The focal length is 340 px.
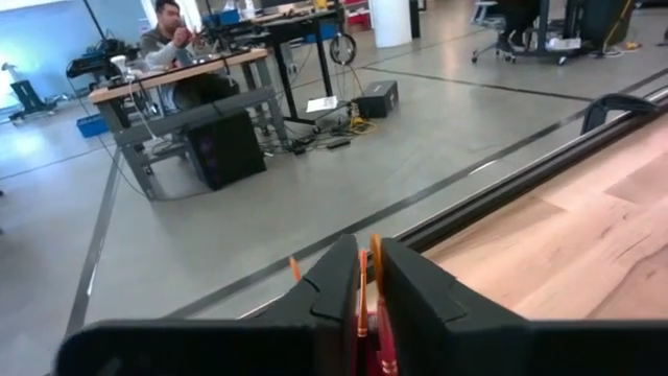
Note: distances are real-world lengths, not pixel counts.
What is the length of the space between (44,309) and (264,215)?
1.19 m

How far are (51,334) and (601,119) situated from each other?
2.14 m

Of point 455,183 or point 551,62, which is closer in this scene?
point 455,183

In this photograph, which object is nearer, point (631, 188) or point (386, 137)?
point (631, 188)

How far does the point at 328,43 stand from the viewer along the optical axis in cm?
348.8

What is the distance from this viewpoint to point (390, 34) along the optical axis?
550.5 cm

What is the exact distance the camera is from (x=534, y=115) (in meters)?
2.54

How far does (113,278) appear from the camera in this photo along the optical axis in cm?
181.1

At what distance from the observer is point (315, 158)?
265.6 centimetres

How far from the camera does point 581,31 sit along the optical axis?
3522 millimetres

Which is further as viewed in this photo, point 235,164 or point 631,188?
point 235,164

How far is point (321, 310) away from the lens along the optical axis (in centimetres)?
6.1

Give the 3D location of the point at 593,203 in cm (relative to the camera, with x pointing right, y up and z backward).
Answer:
(27.6, -1.3, -36.0)

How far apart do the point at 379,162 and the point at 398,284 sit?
233.1 cm

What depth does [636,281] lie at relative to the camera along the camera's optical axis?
268mm

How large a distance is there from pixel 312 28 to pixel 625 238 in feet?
9.73

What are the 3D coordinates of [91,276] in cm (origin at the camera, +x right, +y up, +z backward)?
(-137.0, -47.4, -186.5)

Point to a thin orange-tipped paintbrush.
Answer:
(362, 298)
